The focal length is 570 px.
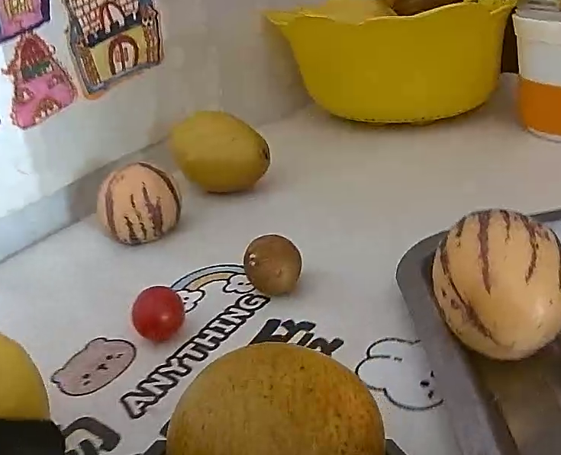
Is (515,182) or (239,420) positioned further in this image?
(515,182)

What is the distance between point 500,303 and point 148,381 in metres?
0.139

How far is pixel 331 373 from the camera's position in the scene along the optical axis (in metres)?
0.118

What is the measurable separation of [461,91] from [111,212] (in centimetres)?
28.1

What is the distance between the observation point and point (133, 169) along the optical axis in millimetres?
328

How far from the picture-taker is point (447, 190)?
1.127 ft

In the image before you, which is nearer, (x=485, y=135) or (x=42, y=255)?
(x=42, y=255)

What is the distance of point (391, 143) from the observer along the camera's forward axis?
43.1 centimetres

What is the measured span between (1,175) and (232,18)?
0.246 meters

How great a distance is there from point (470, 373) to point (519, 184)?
0.200m

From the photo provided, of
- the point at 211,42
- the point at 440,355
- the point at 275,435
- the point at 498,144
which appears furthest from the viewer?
the point at 211,42

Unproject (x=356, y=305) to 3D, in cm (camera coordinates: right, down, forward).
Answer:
(3.4, 3.4, 24.7)

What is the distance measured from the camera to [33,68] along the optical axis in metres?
0.326

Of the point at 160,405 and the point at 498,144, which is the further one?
the point at 498,144

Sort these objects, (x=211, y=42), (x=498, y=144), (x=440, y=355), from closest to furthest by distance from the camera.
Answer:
(x=440, y=355) < (x=498, y=144) < (x=211, y=42)

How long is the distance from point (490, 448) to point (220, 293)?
15.8 cm

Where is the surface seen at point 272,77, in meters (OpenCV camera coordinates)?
(-0.007, -0.141, 0.520)

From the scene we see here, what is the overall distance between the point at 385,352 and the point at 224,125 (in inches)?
8.23

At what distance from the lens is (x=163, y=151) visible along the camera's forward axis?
0.430 metres

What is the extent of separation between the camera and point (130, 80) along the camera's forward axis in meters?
0.390

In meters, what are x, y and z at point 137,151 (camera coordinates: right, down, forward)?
(-0.104, -0.058, 0.407)

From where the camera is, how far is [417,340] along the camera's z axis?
0.218 m

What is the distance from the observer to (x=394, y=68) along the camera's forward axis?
1.349 ft
